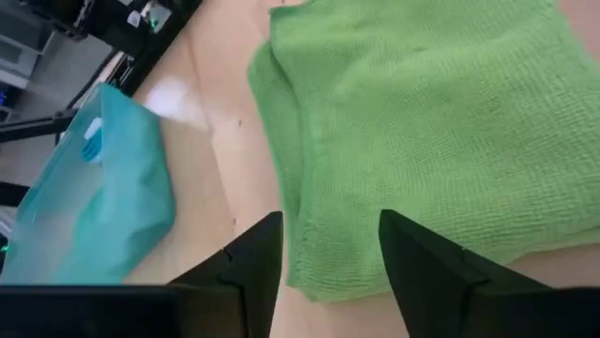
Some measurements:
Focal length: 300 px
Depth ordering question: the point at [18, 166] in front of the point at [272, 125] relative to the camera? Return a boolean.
false
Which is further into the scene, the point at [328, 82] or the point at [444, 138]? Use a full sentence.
Depth comparison of the point at [328, 82] and the point at [444, 138]: the farther is the point at [328, 82].
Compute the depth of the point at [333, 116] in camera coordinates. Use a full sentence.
The distance from the camera to the point at [333, 116] comes out to 18.1 centimetres.
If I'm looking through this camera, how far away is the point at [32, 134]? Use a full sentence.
The range from the camera to the point at [32, 134] is 43.4 centimetres.
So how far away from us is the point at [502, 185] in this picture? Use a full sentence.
Measured from the camera, the point at [502, 185] is 12.6 centimetres away.
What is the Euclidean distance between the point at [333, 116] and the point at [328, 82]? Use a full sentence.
The estimated distance from the point at [328, 82] to the point at [333, 116] is 2.5 centimetres.
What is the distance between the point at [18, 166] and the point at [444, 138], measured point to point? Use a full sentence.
Between the point at [18, 166] and the point at [444, 138], the distance is 505.2 centimetres.
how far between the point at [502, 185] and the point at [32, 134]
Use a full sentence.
The distance of the point at [502, 185] from the point at [32, 134] is about 56.6 centimetres.
